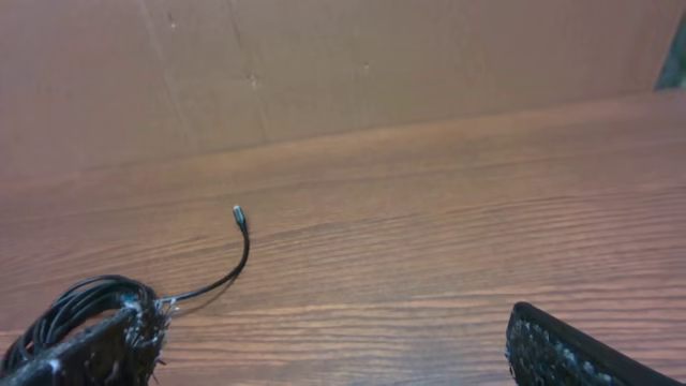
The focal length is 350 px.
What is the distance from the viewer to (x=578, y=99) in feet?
1.931

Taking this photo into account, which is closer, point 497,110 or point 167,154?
point 497,110

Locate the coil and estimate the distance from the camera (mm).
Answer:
(80, 306), 342 mm

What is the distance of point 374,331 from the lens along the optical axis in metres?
0.287

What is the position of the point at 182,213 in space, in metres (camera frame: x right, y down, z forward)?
(-0.221, 0.032, 0.486)

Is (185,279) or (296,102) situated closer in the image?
(185,279)

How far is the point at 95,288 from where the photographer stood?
348 millimetres

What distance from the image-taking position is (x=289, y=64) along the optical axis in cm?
57.0

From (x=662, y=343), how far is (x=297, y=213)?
353mm

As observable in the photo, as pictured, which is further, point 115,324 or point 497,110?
point 497,110

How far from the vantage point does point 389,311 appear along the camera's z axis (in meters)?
0.301

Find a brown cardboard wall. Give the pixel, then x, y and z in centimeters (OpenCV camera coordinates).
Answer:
(323, 64), at (-2.8, -20.7, 56.9)

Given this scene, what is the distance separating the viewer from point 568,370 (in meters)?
0.072

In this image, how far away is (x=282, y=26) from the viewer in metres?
0.538

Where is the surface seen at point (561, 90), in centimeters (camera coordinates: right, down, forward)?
(37.3, -17.0, 58.2)

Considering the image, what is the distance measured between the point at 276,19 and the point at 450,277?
1.481ft

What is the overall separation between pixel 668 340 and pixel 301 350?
267 millimetres

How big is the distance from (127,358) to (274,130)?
1.896 ft

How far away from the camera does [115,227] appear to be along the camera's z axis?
1.594 ft
